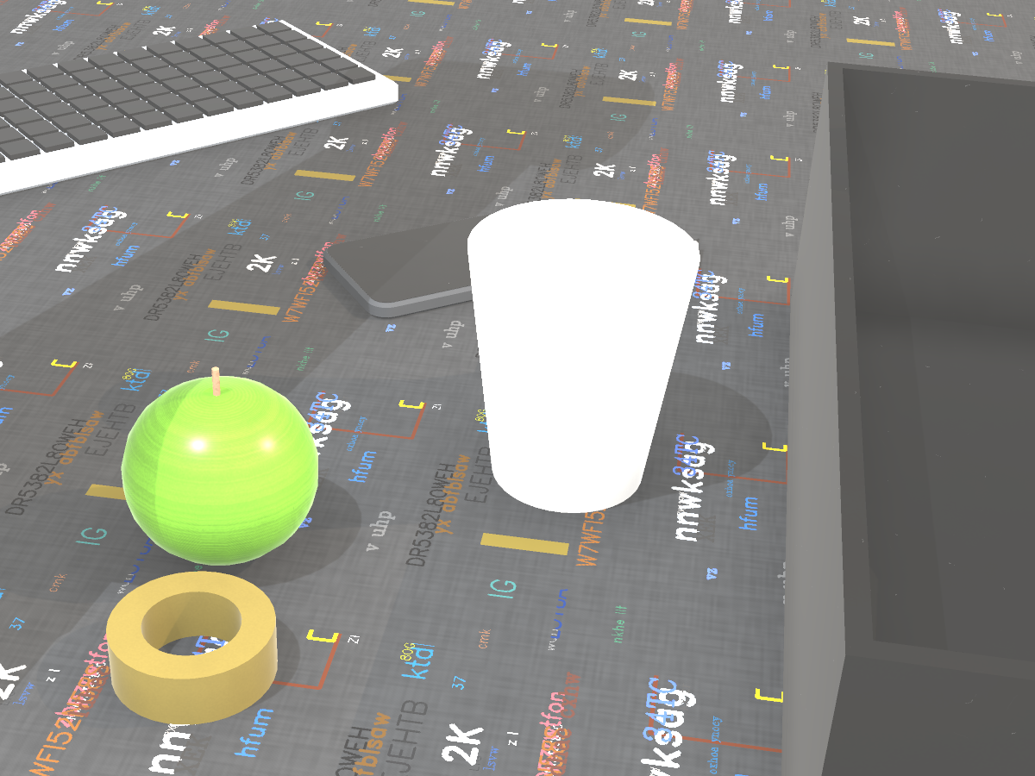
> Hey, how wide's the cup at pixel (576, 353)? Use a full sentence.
The cup at pixel (576, 353) is roughly 7.3 cm across.
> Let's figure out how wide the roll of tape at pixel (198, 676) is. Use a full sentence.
The roll of tape at pixel (198, 676) has a width of 5.2 cm.
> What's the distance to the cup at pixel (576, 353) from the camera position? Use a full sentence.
The range from the camera to the cup at pixel (576, 353) is 56.9 cm.
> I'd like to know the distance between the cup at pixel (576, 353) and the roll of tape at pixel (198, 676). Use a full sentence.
The cup at pixel (576, 353) and the roll of tape at pixel (198, 676) are 17.1 cm apart.
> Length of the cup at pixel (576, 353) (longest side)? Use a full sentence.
Based on the photo, the length of the cup at pixel (576, 353) is estimated at 11.9 cm.
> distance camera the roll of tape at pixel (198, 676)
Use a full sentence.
From the lens, the roll of tape at pixel (198, 676) is about 50.2 cm away.
